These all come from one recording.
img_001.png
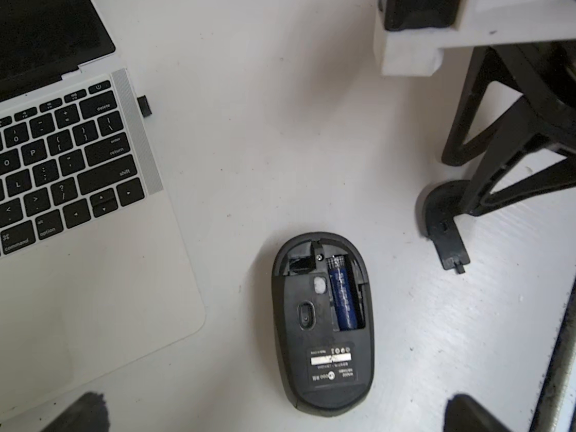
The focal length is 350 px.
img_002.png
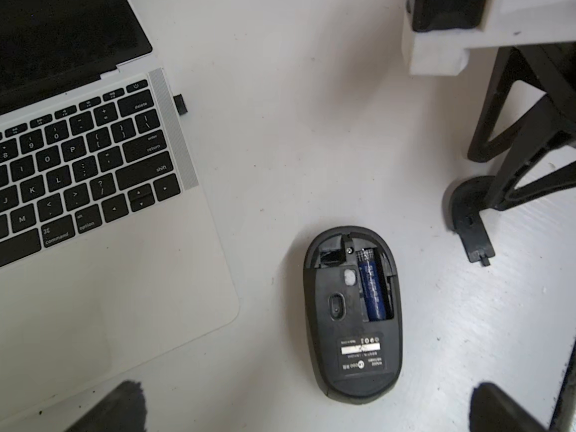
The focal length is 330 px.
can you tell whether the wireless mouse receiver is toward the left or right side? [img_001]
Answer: left
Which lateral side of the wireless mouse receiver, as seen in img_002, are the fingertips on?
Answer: right
